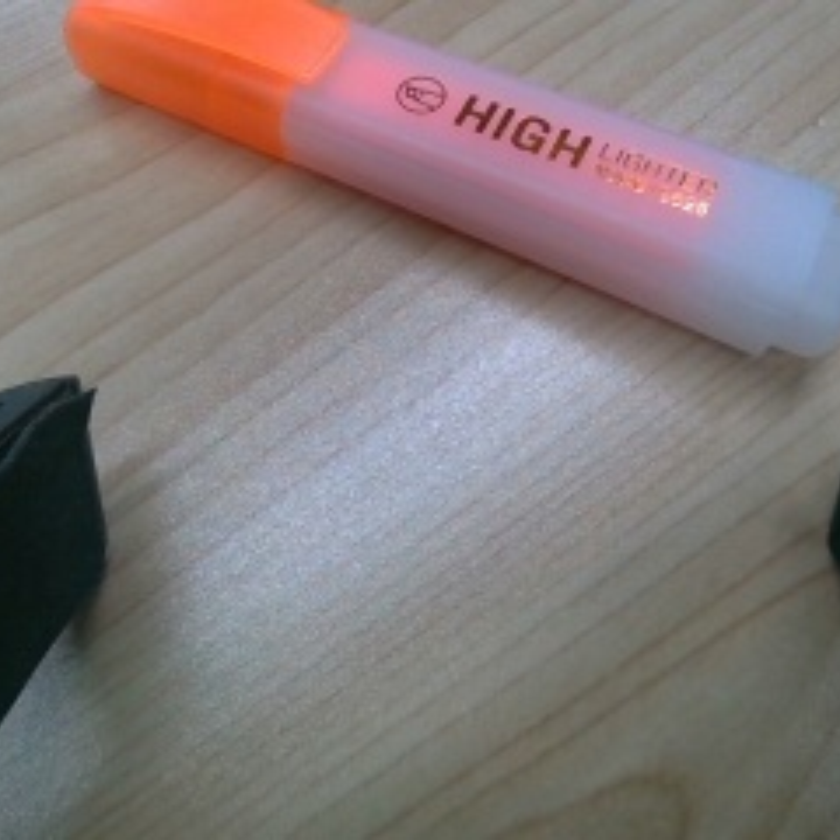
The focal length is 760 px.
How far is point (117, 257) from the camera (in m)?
0.112
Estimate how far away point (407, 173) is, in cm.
10.7
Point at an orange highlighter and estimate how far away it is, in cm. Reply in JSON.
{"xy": [467, 166], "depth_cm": 10.3}
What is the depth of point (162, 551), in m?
0.095
